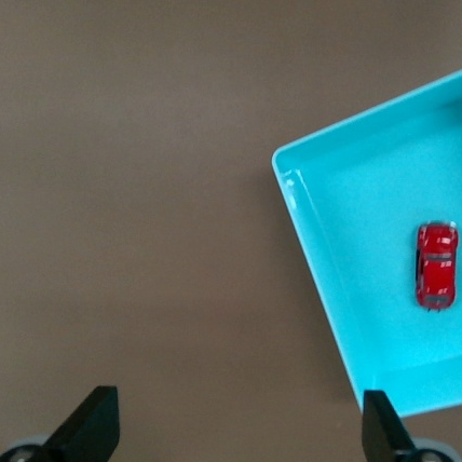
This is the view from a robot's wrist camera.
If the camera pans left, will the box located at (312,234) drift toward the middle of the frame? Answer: no
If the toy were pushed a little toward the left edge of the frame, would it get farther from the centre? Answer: no
